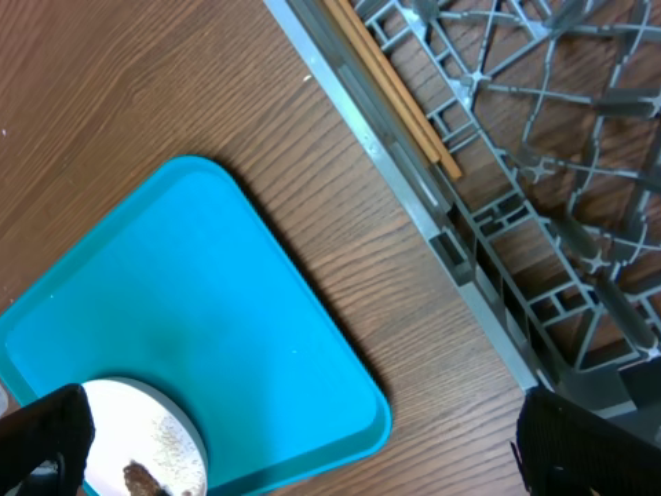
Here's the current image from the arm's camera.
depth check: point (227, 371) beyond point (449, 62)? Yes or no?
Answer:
Yes
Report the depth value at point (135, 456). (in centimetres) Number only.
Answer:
48.4
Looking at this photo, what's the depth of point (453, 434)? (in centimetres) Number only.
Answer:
37.9
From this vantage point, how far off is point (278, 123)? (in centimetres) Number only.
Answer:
34.2
